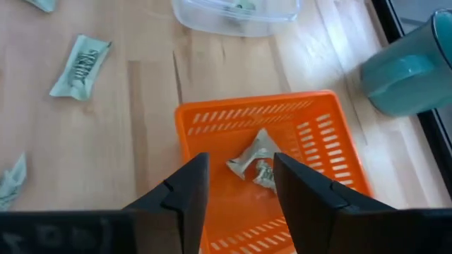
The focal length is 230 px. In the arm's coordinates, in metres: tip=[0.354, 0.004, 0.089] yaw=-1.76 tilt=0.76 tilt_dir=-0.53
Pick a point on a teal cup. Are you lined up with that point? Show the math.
Teal cup: pixel (407, 73)
Where the gripper would land if lowered straight down: (201, 185)
Gap right in the image ≈ 0.202 m
Gap up in the image ≈ 0.115 m
Image right, in the arm's axes = (cos(yaw), sin(yaw)) = (cos(-1.76), sin(-1.76)) = (-0.188, -0.982)
Image up, in the arm's axes = (-sin(yaw), cos(yaw)) = (0.982, -0.188)
Move = gap right * image right + gap up * image up = 0.202 * (-0.188, -0.982) + 0.115 * (0.982, -0.188) = (0.075, -0.220) m
Target = tip + move = (0.354, 0.004) + (0.075, -0.220) = (0.429, -0.216) m
Length of the move = sqrt(0.075^2 + (-0.220)^2) = 0.232 m
Lined up (within 0.02 m)? 0.232 >= 0.02, so no
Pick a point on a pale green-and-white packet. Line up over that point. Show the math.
Pale green-and-white packet: pixel (73, 87)
Where the gripper would land if lowered straight down: (201, 185)
Gap right in the image ≈ -0.112 m
Gap up in the image ≈ 0.072 m
Image right, in the arm's axes = (cos(yaw), sin(yaw)) = (cos(-1.76), sin(-1.76)) = (-0.188, -0.982)
Image up, in the arm's axes = (-sin(yaw), cos(yaw)) = (0.982, -0.188)
Move = gap right * image right + gap up * image up = -0.112 * (-0.188, -0.982) + 0.072 * (0.982, -0.188) = (0.092, 0.096) m
Target = tip + move = (0.354, 0.004) + (0.092, 0.096) = (0.446, 0.100) m
Length of the move = sqrt(0.092^2 + 0.096^2) = 0.133 m
Lined up already (within 0.02 m)? 0.133 >= 0.02, so no
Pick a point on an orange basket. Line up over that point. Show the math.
Orange basket: pixel (300, 116)
Where the gripper would land if lowered straight down: (201, 185)
Gap right in the image ≈ 0.098 m
Gap up in the image ≈ 0.071 m
Image right, in the arm's axes = (cos(yaw), sin(yaw)) = (cos(-1.76), sin(-1.76)) = (-0.188, -0.982)
Image up, in the arm's axes = (-sin(yaw), cos(yaw)) = (0.982, -0.188)
Move = gap right * image right + gap up * image up = 0.098 * (-0.188, -0.982) + 0.071 * (0.982, -0.188) = (0.051, -0.110) m
Target = tip + move = (0.354, 0.004) + (0.051, -0.110) = (0.405, -0.106) m
Length of the move = sqrt(0.051^2 + (-0.110)^2) = 0.121 m
Lined up already (within 0.02 m)? 0.121 >= 0.02, so no
